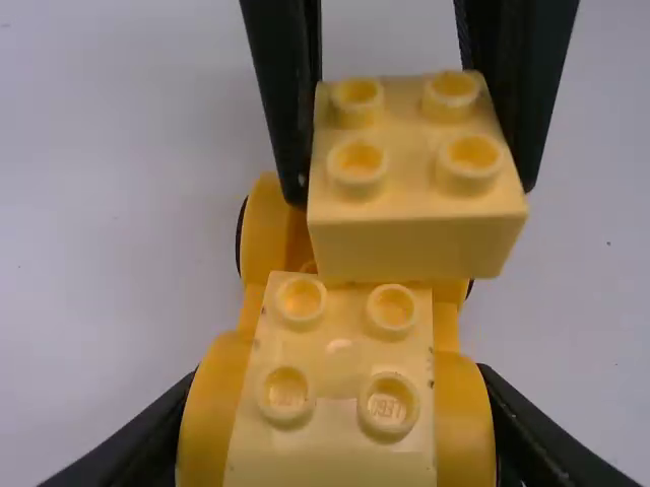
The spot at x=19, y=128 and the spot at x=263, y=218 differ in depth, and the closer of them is the spot at x=263, y=218.
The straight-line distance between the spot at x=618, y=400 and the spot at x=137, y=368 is 12.8 cm.
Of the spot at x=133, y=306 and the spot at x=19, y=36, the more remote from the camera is the spot at x=19, y=36.
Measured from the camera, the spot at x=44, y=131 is 16.2 cm away.
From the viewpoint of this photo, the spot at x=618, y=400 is 10.2 cm away.
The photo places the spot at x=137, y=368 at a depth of 10.8 cm.
